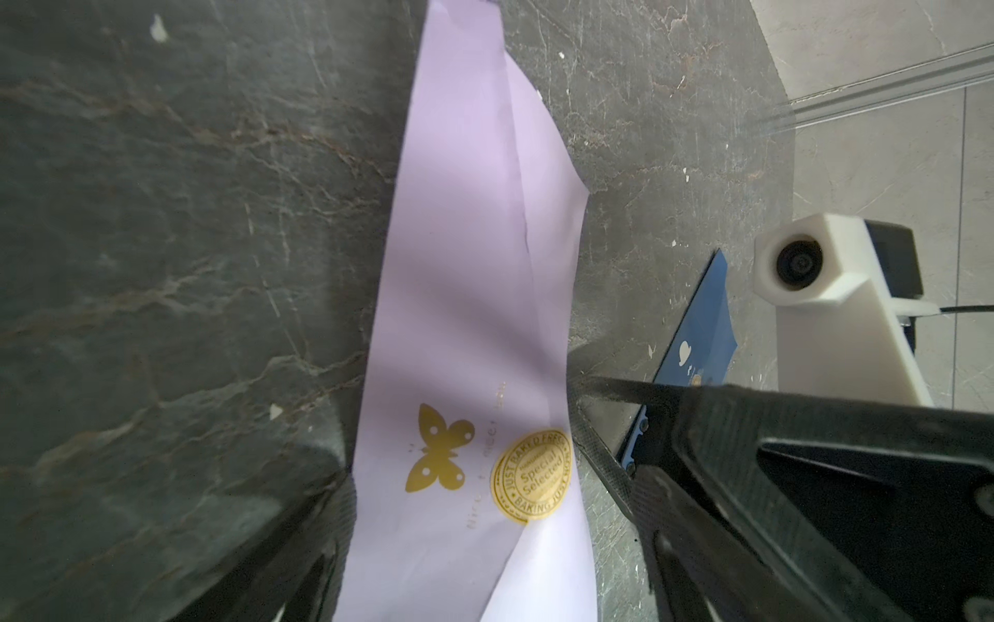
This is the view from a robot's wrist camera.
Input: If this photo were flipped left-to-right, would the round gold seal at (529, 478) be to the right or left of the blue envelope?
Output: right
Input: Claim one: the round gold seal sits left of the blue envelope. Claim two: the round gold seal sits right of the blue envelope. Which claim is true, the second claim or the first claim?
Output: the first claim
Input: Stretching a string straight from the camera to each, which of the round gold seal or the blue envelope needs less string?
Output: the round gold seal
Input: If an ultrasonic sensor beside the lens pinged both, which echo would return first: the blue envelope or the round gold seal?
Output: the round gold seal
